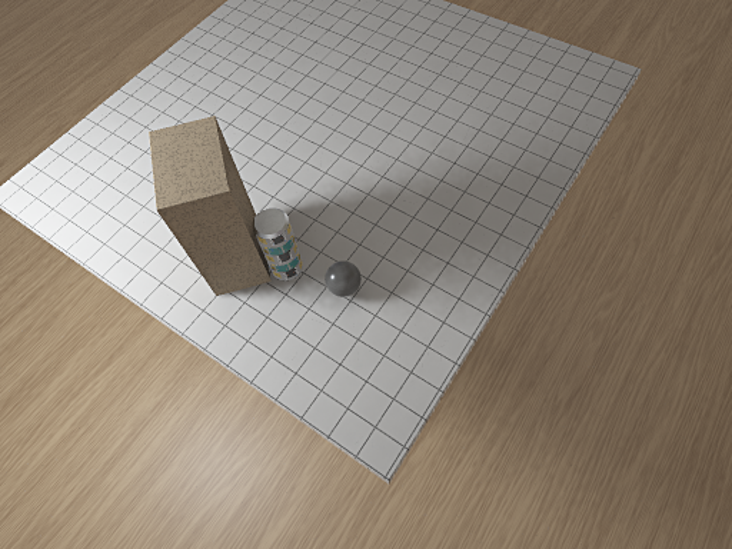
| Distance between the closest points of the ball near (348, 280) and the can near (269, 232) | 48 millimeters |
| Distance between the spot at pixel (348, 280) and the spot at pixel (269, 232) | 139 millimeters |
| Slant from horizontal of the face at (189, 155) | 0° |
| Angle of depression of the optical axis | 61° |
